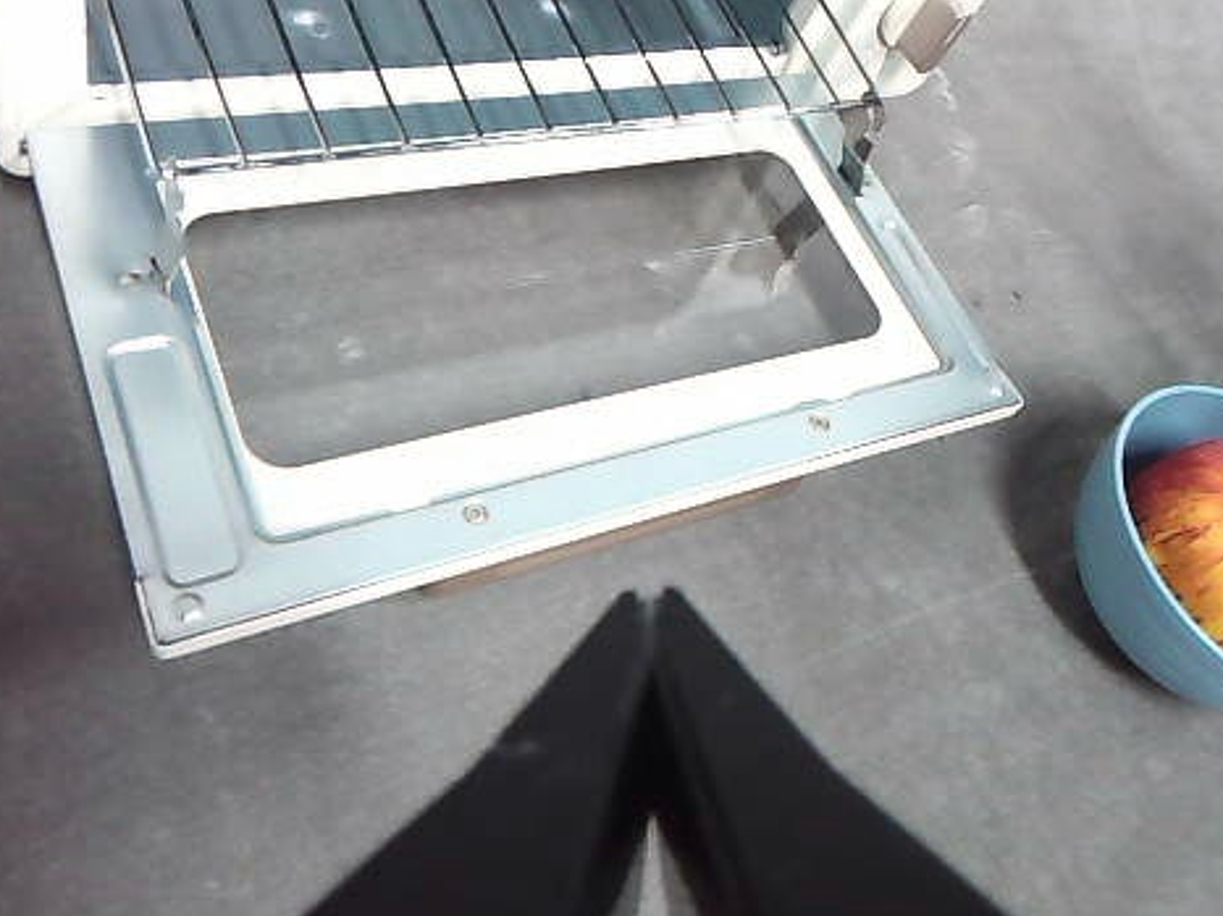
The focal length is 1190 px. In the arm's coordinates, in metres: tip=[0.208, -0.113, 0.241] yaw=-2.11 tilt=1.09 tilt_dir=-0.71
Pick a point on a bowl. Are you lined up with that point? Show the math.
Bowl: pixel (1132, 599)
Spot straight below the gripper: below the picture
Offset right in the picture: about 0.228 m
Offset up in the picture: about 0.134 m
Picture right, in the arm's axes = (cos(yaw), sin(yaw)) = (cos(-2.11), sin(-2.11)) = (-0.513, -0.858)
Picture up, in the arm's axes = (-sin(yaw), cos(yaw)) = (0.858, -0.513)
Move = offset right * picture right + offset up * picture up = 0.228 * (-0.513, -0.858) + 0.134 * (0.858, -0.513) = (-0.002, -0.264) m
Target = tip + move = (0.208, -0.113) + (-0.002, -0.264) = (0.206, -0.377) m
Distance to move = sqrt((-0.002)^2 + (-0.264)^2) = 0.264 m
Lined up (within 0.02 m)? 0.264 >= 0.02, so no
